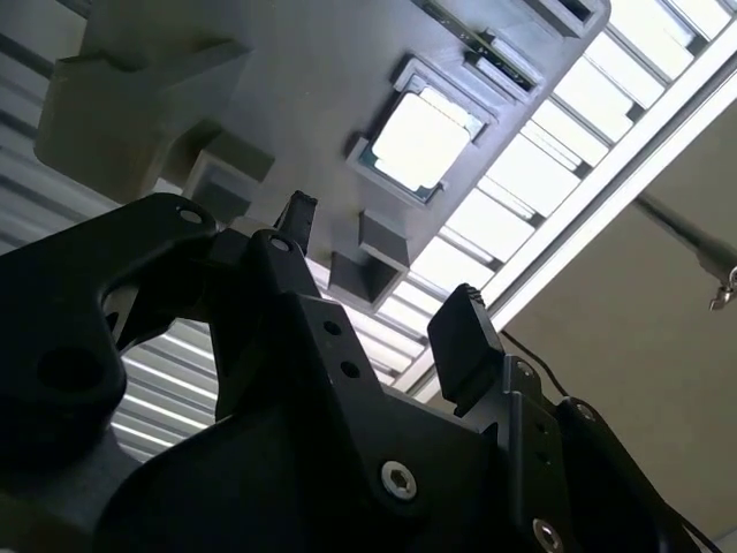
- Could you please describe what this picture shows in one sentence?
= A black robotic gripper is in front of a grey fixture that holds a bright, square chip-like part, with a ribbed surface behind it.
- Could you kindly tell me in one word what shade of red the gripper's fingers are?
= Black.
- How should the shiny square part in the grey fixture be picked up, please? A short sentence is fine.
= Grip it gently by its edges and lift it straight out of its holder.
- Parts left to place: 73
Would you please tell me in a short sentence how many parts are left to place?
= There are 73 parts left to place.
- What distance separates the chip seen at 419,141 from pixel 523,472? In millimeters, please. A rough figure will do. Number only.
= 195
- How far is pixel 553,285 from me, looking through this camera? In millimeters, please. A rough figure will do. Number only.
= 1286
- Tell me if the chip seen at 419,141 is nearer to the camera than 500 mm.
= Yep.
